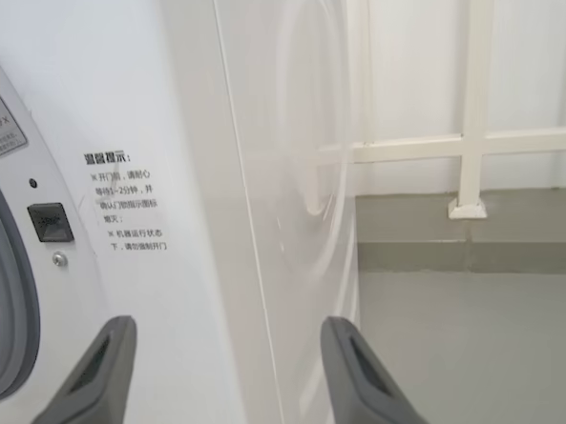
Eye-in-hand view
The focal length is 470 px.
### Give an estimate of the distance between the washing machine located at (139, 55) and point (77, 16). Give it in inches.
1.1 in.

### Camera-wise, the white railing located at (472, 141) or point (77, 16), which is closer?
Point (77, 16).

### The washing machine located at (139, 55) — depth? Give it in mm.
174 mm.

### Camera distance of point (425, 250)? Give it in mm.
1059 mm.

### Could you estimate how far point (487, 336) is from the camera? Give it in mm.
843 mm.

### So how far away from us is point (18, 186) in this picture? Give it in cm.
23.5 cm.

